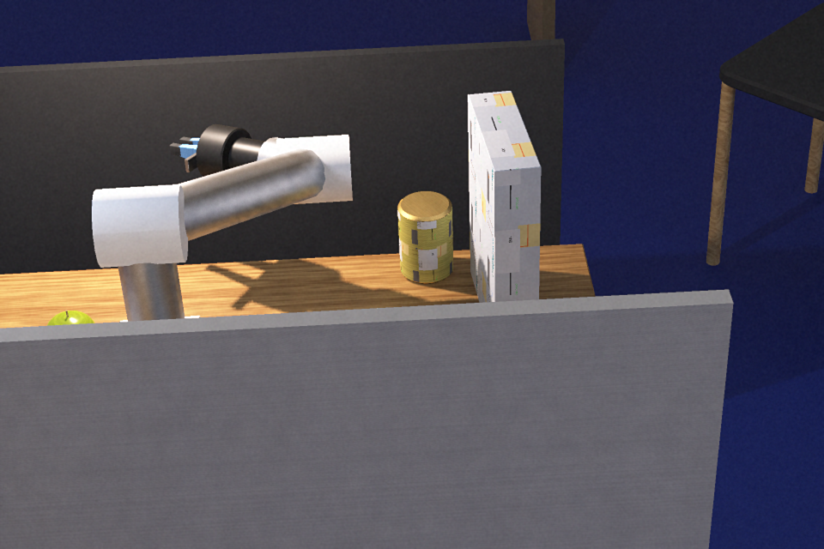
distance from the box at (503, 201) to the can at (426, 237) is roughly 0.24 meters
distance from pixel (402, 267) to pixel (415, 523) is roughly 0.77 meters
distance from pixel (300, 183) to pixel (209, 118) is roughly 0.55 meters
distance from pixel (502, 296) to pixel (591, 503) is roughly 0.57 meters
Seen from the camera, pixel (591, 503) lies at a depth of 1.51 meters.
